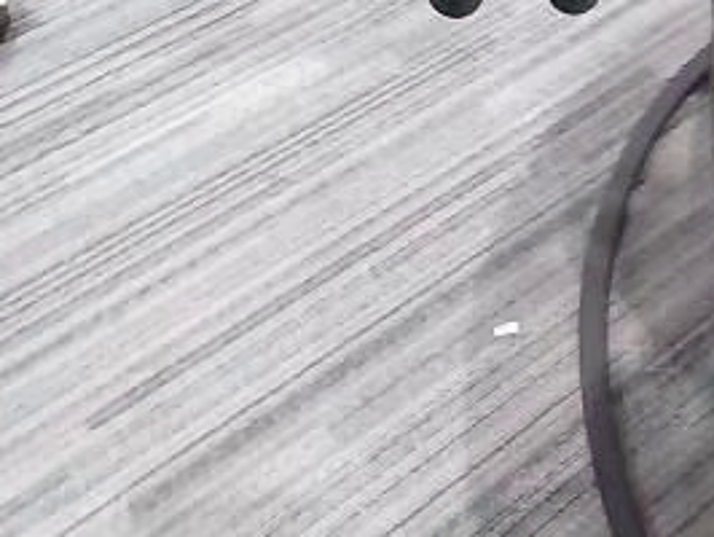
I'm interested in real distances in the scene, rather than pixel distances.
Find the distance between the spot at pixel (x=414, y=382) and the spot at pixel (x=114, y=524). -> 21.5cm.
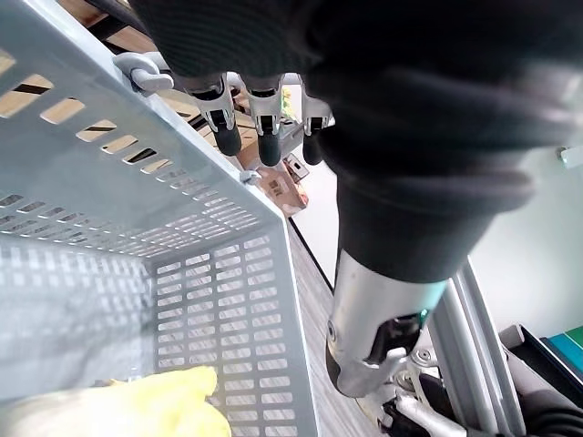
Find the distance between the spot at pixel (x=84, y=353) and the spot at pixel (x=253, y=288). -> 16.8cm.
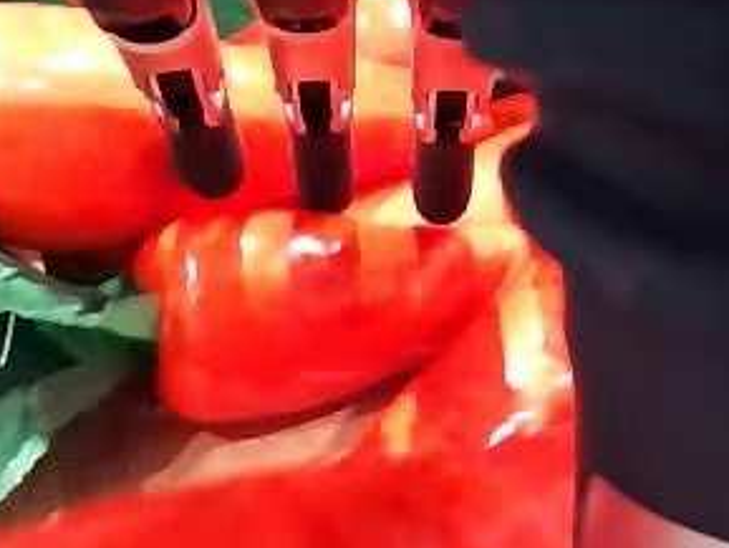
Find the distance between the spot at pixel (x=548, y=501) and the spot at pixel (x=712, y=152). -> 5.5cm.
